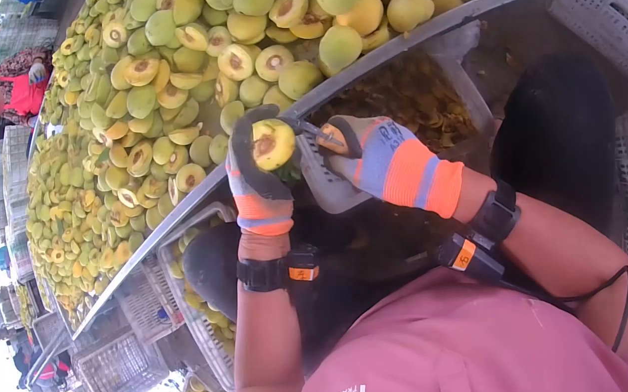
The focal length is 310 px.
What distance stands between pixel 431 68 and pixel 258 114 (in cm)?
43.8

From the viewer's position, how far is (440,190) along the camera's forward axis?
0.260m

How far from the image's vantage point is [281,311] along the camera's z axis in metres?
0.340

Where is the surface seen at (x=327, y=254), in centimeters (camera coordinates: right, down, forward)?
(3.9, 16.5, 85.7)

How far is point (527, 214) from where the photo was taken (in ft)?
0.758

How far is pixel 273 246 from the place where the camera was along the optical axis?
333mm

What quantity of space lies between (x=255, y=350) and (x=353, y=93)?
1.868 feet

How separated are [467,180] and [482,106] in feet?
0.886

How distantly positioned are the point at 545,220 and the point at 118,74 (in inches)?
26.30

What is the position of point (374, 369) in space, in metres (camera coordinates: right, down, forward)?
(0.044, 0.130, 0.201)

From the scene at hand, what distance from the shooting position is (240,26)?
396mm

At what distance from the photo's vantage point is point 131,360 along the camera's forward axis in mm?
1560

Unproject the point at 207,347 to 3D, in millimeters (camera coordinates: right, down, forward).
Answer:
(-356, 468, 855)

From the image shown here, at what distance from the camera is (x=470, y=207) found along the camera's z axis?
0.815ft

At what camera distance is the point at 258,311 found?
332 mm

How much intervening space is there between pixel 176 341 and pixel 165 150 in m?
1.347

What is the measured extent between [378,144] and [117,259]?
2.478 feet

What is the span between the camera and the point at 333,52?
1.107ft
